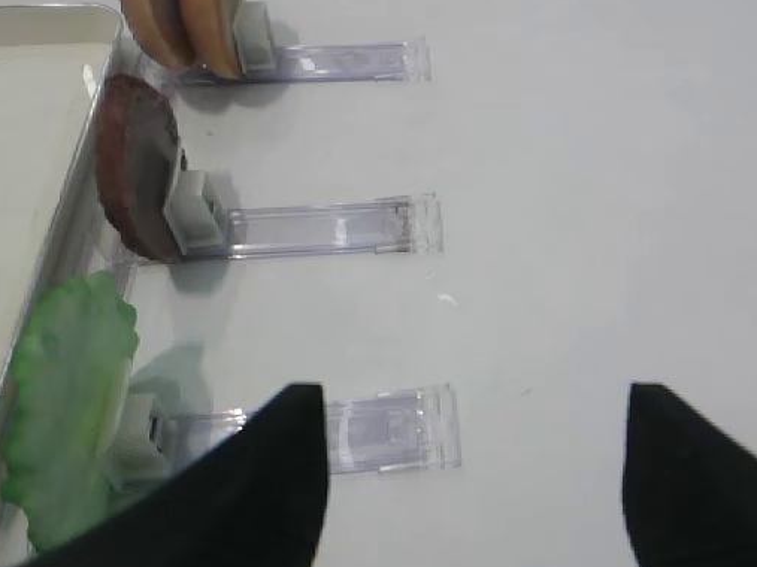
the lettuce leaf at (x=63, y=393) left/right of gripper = Left.
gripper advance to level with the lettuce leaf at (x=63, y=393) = 122 mm.
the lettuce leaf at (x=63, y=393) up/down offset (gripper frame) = Down: 64 mm.
